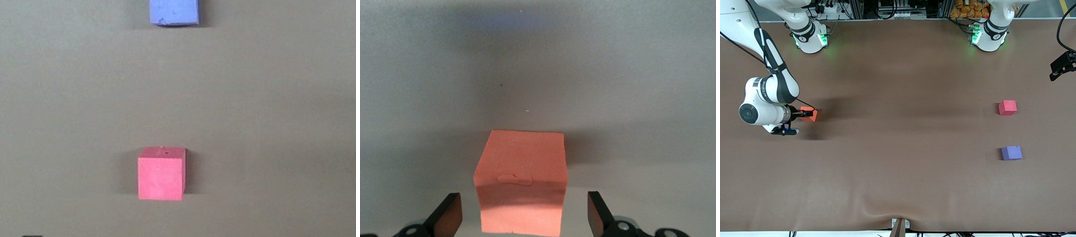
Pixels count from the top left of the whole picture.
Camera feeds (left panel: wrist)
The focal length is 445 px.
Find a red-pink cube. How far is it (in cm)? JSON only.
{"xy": [162, 173], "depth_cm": 59.8}
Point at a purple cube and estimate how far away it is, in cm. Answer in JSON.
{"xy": [174, 3], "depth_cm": 57.6}
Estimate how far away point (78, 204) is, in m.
0.668
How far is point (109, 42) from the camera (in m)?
0.639
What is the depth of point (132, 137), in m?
0.654
